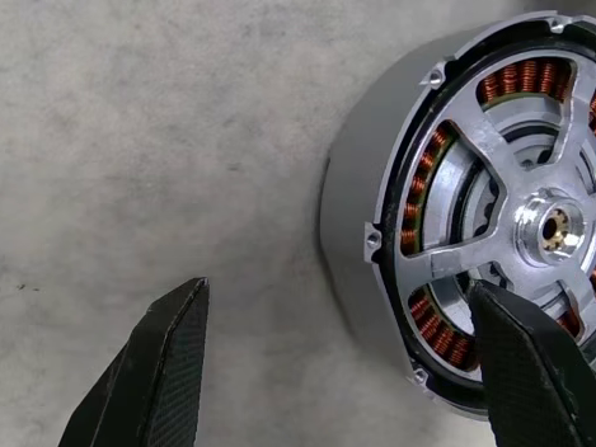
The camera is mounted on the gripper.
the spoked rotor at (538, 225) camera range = 11.2 cm.
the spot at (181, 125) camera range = 10.6 cm.
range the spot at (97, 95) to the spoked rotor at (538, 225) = 9.8 cm.
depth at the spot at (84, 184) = 10.0 cm.
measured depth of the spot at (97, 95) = 9.9 cm.
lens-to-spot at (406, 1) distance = 12.6 cm.
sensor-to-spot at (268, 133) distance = 11.4 cm.
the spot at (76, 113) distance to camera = 9.8 cm.
